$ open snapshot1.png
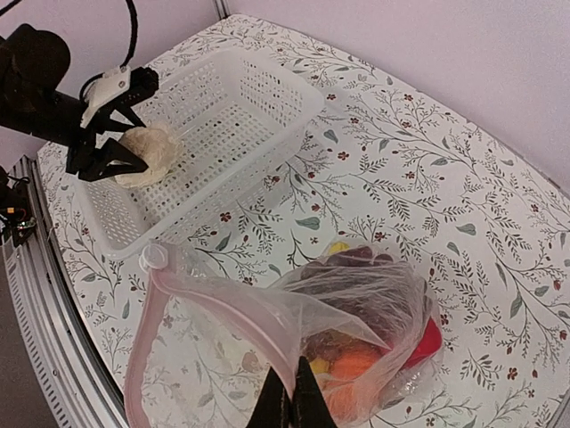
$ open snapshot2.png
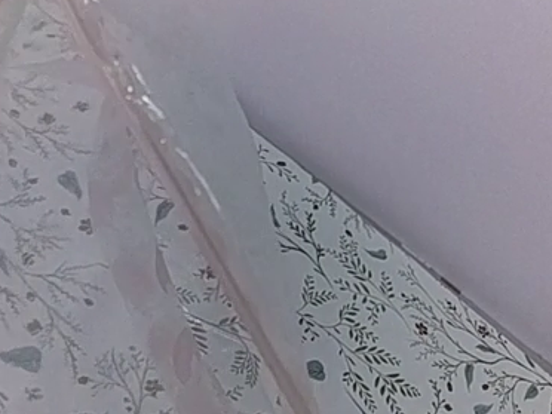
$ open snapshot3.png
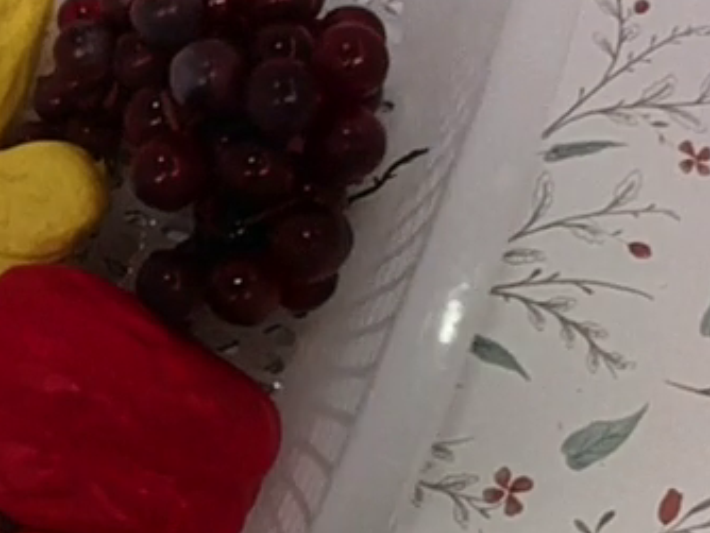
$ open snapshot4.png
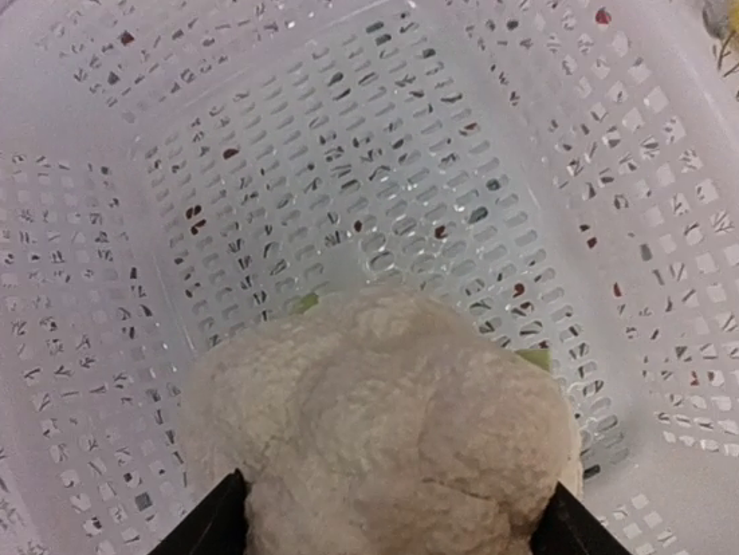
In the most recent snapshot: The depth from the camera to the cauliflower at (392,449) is 3.0 inches.
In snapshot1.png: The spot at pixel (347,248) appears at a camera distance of 15.0 inches.
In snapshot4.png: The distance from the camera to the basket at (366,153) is 8.5 inches.
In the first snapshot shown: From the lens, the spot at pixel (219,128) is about 20.4 inches away.
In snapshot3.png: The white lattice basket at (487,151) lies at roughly 9.5 inches from the camera.
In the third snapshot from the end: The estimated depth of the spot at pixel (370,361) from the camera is 17.0 inches.
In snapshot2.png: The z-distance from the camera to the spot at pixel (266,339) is 15.8 inches.
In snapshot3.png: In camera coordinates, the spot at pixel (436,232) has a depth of 9.3 inches.
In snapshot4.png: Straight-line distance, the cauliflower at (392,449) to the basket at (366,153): 6.6 inches.
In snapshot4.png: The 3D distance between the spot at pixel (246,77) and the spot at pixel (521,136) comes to 5.9 inches.
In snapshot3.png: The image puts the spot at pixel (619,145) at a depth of 9.4 inches.
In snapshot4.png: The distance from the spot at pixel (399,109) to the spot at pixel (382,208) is 2.0 inches.
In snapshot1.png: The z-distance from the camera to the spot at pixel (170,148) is 14.7 inches.
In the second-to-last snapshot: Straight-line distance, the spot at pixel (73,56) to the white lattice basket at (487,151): 5.4 inches.
